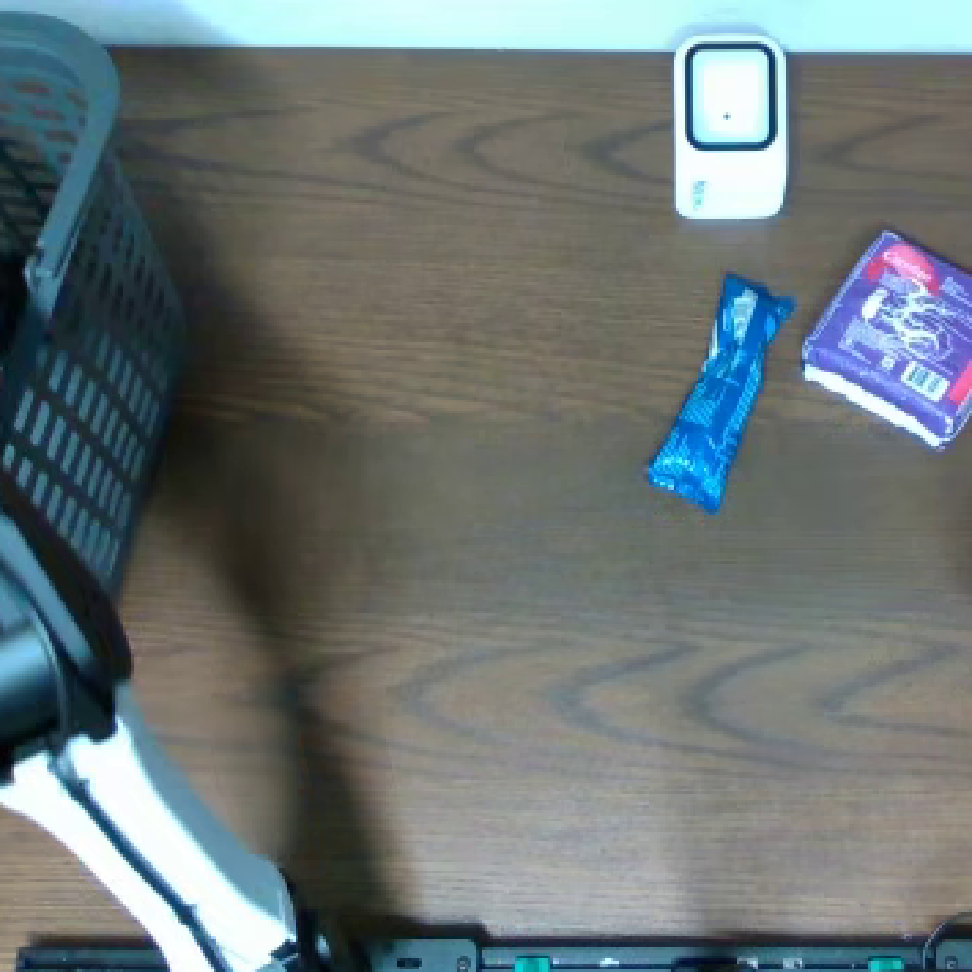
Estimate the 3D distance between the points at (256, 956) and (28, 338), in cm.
43.8
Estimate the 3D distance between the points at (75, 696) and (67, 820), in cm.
7.4
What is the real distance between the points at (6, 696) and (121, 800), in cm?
8.3
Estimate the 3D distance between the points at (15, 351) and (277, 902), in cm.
40.7
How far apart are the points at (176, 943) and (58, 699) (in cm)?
17.2
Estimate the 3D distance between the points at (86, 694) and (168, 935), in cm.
16.3
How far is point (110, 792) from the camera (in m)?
0.574
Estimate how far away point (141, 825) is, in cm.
59.1
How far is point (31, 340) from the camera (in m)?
0.831
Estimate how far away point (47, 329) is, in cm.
83.6
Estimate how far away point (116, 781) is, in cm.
57.3
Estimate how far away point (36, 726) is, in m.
0.563
